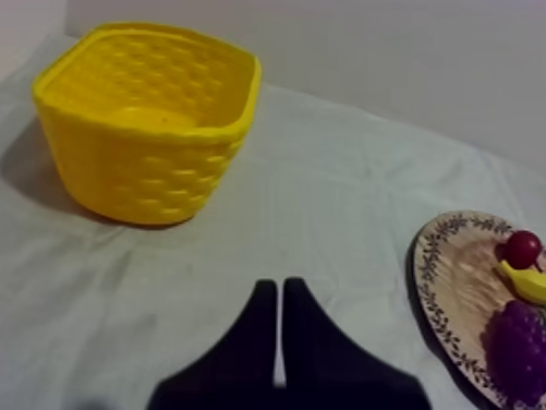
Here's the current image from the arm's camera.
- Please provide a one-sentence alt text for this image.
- A yellow basket and a patterned plate of toy food rest on a pale cloth before a robot gripper.
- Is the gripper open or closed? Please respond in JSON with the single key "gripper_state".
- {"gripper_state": "closed"}
- Find which of the point located at column 447, row 286 and point column 318, row 20 lies farther from the camera.
- point column 318, row 20
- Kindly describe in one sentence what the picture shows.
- The picture shows a light cloth surface holding an empty yellow woven-texture basket at the left and a leaf-bordered plate with red, yellow and purple food-like items at the right, with dark gripper fingers at the bottom.
- Point column 508, row 281 — depth? Report lengths in cm. A rough figure will do.
- approx. 46 cm
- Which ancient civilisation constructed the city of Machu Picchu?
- The Inca civilisation
- Camera-to-point column 302, row 144 range? Report lengths in cm. A rough figure will do.
- approx. 56 cm
